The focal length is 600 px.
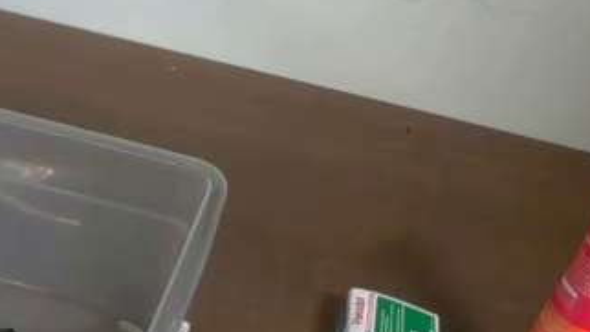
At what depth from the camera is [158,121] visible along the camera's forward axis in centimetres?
49.4

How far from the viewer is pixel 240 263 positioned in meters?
0.37

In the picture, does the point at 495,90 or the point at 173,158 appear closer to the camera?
the point at 173,158

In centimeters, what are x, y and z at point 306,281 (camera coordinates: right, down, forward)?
(0.8, 7.1, 37.1)

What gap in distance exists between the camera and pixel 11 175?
279 mm

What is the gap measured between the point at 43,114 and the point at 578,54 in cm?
50.1

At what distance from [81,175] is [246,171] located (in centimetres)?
19.5

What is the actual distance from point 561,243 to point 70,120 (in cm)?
40.0

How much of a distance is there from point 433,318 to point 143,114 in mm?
295

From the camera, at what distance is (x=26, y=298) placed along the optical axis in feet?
1.02

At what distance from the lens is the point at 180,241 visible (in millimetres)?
280

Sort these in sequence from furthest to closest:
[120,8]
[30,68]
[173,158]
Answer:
[120,8]
[30,68]
[173,158]

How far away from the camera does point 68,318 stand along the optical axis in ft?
1.01

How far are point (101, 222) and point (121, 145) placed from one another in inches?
1.73

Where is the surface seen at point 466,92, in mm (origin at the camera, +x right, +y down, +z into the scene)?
(181, -77, 618)

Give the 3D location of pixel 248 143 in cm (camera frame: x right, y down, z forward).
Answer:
(-3.8, -1.9, 49.6)

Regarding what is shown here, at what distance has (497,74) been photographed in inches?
23.77

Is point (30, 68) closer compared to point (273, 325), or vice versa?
point (273, 325)

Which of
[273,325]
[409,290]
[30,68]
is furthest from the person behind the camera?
[30,68]

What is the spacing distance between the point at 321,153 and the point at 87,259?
251mm

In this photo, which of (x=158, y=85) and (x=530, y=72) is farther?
(x=530, y=72)

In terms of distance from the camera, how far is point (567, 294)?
0.27 meters

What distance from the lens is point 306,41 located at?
606 mm
